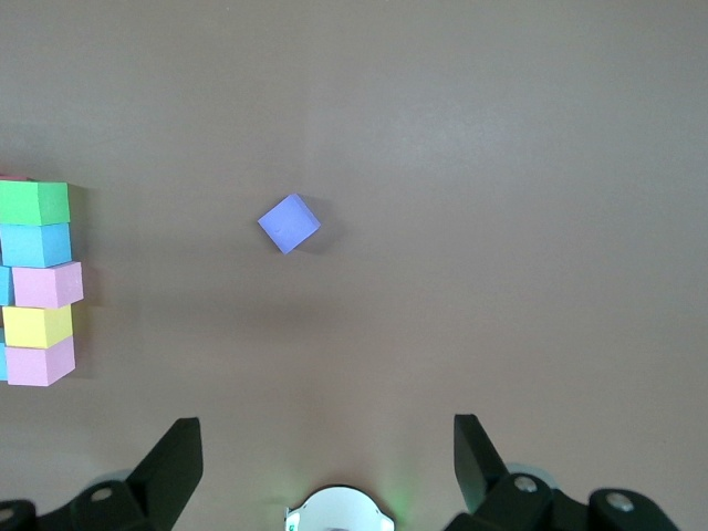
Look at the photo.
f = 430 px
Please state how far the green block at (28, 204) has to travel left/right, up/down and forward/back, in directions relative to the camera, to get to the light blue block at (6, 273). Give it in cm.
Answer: 4.7 cm left, then 9.7 cm down, then 1.9 cm forward
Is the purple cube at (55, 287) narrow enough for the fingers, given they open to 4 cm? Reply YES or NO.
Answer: NO
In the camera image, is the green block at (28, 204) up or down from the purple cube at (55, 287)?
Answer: up
